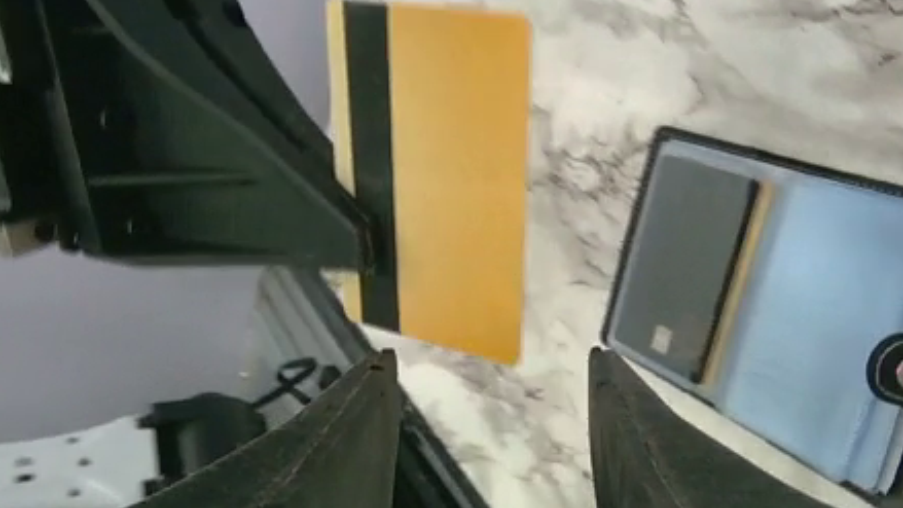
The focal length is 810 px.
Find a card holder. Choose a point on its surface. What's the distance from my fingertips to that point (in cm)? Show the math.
Where the fingertips would meet: pixel (490, 369), depth ≈ 14.9 cm
Card holder: pixel (815, 299), depth ≈ 28.4 cm
Forward = object depth − fingertip depth = 28.4 − 14.9 = 13.5 cm
Right of the fingertips ≈ 10.9 cm
Down from the fingertips ≈ -0.7 cm
Distance = √(forward² + right² + down²) = √(13.5² + 10.9² + (-0.7)²) = 17.4 cm
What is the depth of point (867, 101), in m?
0.285
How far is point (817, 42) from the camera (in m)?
0.303
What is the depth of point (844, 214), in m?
0.281
